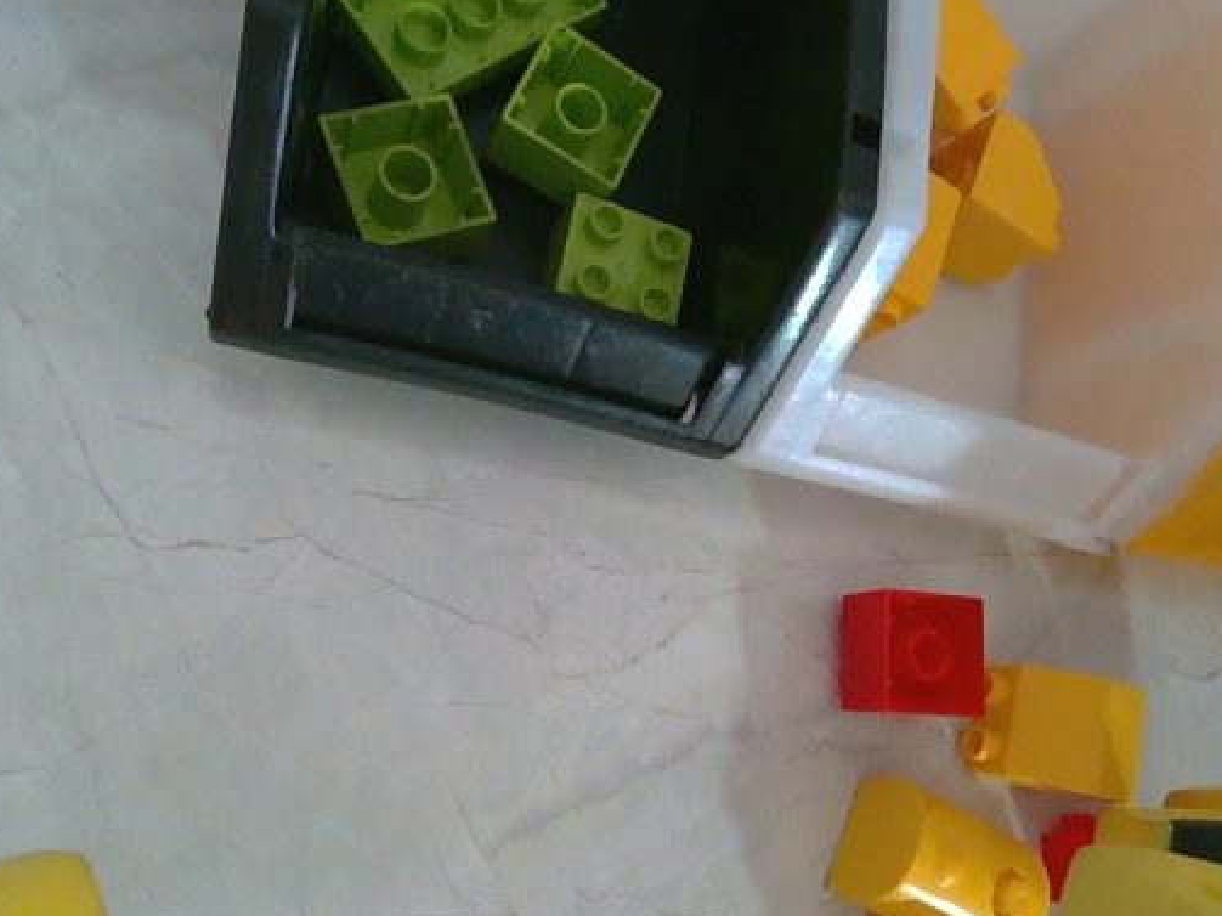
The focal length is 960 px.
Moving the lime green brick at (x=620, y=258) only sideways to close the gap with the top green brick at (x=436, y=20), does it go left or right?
Left.

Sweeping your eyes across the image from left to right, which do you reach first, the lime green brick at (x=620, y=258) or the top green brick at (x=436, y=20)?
The top green brick.

